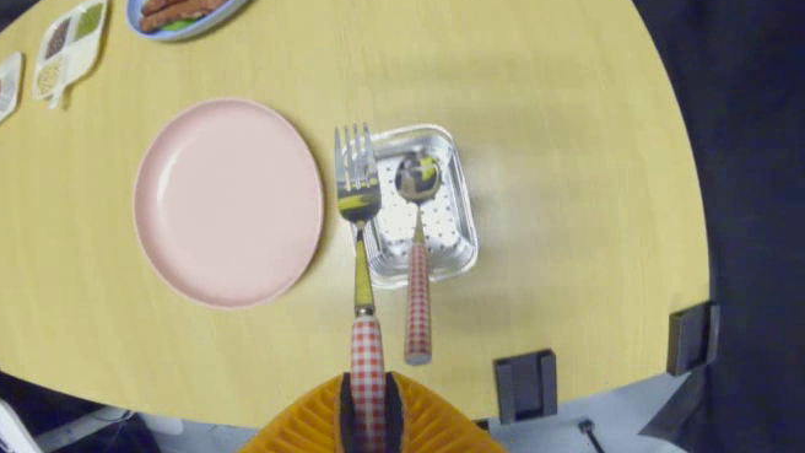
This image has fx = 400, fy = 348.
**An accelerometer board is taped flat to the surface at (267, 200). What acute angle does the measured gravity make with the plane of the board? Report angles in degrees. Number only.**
89

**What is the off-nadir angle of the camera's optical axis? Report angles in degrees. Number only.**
5

